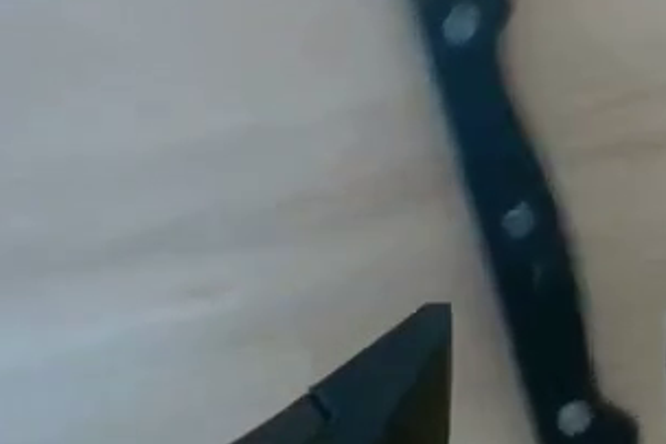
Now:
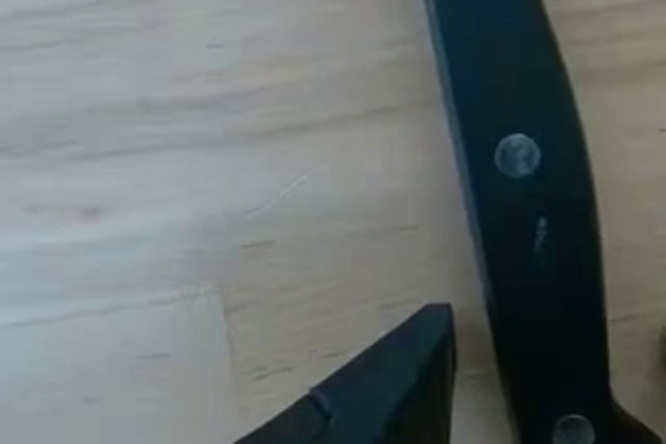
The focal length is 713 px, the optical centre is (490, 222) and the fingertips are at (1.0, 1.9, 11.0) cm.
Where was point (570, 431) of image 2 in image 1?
[572, 414]
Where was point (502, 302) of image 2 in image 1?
[517, 326]
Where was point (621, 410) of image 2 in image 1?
[604, 397]
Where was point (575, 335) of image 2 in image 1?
[568, 345]
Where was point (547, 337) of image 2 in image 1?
[549, 349]
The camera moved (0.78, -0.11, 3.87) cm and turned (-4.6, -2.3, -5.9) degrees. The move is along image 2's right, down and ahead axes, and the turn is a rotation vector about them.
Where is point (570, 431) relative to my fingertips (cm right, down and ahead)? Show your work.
Same point in image 1: (572, 414)
Lens distortion: small
With the camera's turn undone = (572, 414) rotated by (4.6, 2.3, 5.9) degrees = (582, 363)
Shift in y = 363 - 431 = -68 px
Pixels from centre = 363 - 222 = 141 px
Depth = (focal length * move down - pixels from centre * move ahead) / shift = (713 * (-0.11) - 141 * 3.87) / (-68) = (-78.43 - 545.67) / (-68) = -624.1 / (-68) = 9.2 cm
Right of the camera = (x - centre x) * depth / focal length = (570 - 490) * 9.2 / 713 = 1.0 cm
Down from the camera = (y - centre y) * depth / focal length = (431 - 222) * 9.2 / 713 = 2.7 cm
From the fingertips = (right, down, depth) - fingertips = (1.0, 2.7, 9.2) - (1.0, 1.9, 11.0) = (0.0, 0.8, -1.8) cm
Would closing now pinch that exact spot? yes
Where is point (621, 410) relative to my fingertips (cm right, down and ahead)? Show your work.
Same point in image 1: (604, 397)
Lens distortion: small
With the camera's turn undone = (604, 397) rotated by (4.6, 2.3, 5.9) degrees = (616, 350)
Shift in y = 350 - 410 = -60 px
Pixels from centre = 350 - 222 = 128 px
Depth = (focal length * move down - pixels from centre * move ahead) / shift = (713 * (-0.11) - 128 * 3.87) / (-60) = (-78.43 - 495.36) / (-60) = -573.79 / (-60) = 9.6 cm
Right of the camera = (x - centre x) * depth / focal length = (621 - 490) * 9.6 / 713 = 1.8 cm
Down from the camera = (y - centre y) * depth / focal length = (410 - 222) * 9.6 / 713 = 2.5 cm
From the fingertips = (right, down, depth) - fingertips = (1.8, 2.5, 9.6) - (1.0, 1.9, 11.0) = (0.8, 0.6, -1.4) cm
Would closing now pinch that exact spot? yes
